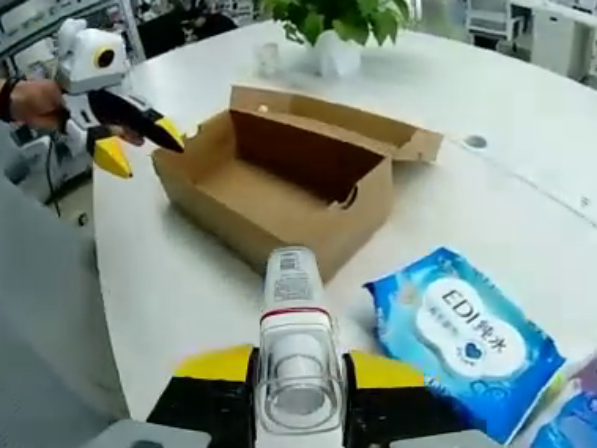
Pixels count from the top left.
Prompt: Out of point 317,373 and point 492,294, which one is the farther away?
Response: point 492,294

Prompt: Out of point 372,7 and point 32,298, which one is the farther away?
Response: point 372,7

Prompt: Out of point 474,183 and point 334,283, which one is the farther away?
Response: point 474,183

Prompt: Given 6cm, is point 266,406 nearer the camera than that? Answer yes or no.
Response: no

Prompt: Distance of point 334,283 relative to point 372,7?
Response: 61.4cm

